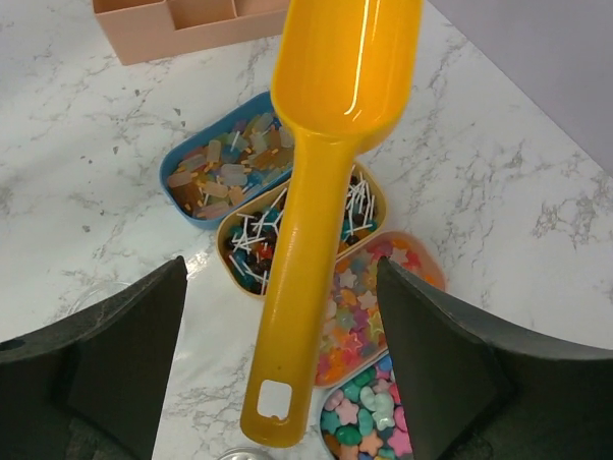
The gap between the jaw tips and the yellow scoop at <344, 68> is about 10 cm.
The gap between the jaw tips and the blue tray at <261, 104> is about 37 cm.
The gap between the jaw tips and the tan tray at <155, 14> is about 44 cm.
